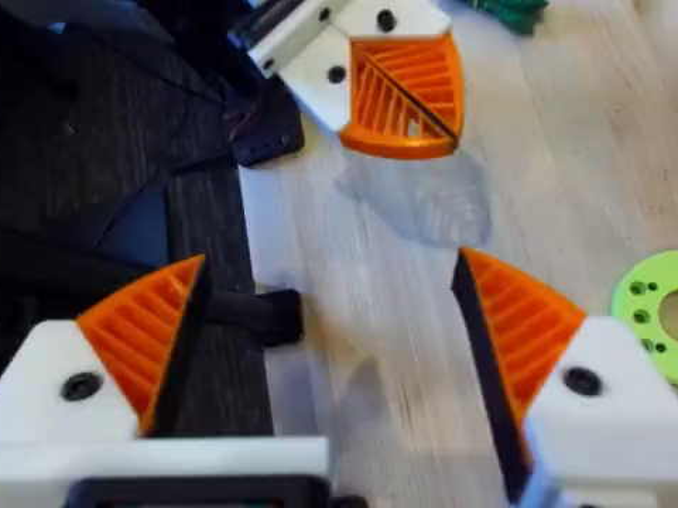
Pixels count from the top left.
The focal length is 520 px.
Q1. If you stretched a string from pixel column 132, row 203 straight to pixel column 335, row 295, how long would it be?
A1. 57.8 inches.

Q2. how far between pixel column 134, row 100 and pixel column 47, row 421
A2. 76.4 inches.

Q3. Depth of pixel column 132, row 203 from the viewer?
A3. 67.6 inches.

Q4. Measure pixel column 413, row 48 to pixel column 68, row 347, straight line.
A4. 8.5 inches.

